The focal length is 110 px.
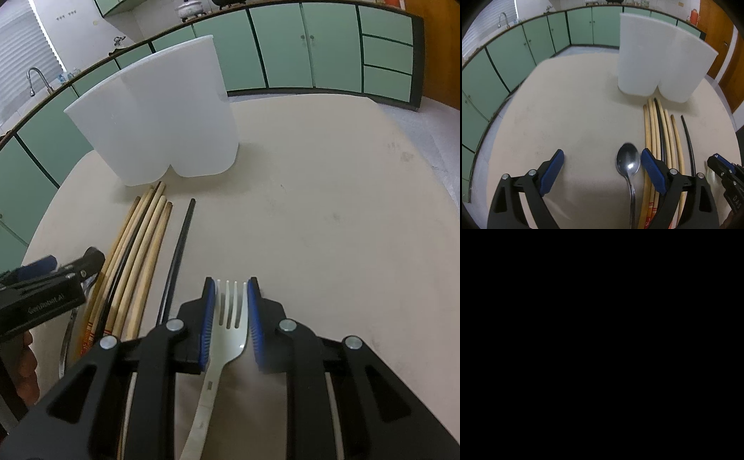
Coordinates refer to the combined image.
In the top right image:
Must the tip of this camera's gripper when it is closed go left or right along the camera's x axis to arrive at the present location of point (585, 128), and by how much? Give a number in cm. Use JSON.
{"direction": "left", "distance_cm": 2.2}

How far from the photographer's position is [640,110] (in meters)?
0.153

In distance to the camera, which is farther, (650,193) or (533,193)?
(650,193)

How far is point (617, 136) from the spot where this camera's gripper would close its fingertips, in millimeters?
23

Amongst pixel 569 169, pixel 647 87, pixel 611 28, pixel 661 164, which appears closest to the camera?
pixel 661 164

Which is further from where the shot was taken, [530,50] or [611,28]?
[611,28]

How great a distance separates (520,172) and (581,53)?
1.679 meters

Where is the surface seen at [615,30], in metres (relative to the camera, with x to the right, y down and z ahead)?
(0.185, -1.294, 1.159)

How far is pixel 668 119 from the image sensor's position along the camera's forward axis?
5.51 inches

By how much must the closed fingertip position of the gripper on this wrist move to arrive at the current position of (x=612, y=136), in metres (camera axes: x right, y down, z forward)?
(0.013, -0.014, 0.001)

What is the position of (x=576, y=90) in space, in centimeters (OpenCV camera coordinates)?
(-4.4, -5.0, 17.6)

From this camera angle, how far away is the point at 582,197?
0.305ft

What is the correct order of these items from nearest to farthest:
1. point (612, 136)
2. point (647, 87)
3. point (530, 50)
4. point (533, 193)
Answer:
point (533, 193) < point (612, 136) < point (647, 87) < point (530, 50)

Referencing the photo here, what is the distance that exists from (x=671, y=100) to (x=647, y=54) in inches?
3.95

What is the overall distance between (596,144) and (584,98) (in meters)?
0.077

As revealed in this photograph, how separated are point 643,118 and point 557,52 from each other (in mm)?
1812

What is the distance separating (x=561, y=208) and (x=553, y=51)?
1.798 meters

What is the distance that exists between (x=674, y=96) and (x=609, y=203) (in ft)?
0.617

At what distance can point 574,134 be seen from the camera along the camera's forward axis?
0.134m

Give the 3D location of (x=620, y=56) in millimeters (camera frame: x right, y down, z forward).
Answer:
(25, -86, 127)

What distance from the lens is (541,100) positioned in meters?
0.168

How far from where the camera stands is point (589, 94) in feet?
0.558

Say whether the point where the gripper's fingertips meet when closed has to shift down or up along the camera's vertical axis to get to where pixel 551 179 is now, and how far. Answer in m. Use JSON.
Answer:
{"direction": "down", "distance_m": 0.018}

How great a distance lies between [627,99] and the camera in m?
0.164

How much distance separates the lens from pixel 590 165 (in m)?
0.113

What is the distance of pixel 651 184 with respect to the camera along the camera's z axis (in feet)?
0.310

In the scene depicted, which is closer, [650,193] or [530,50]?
[650,193]
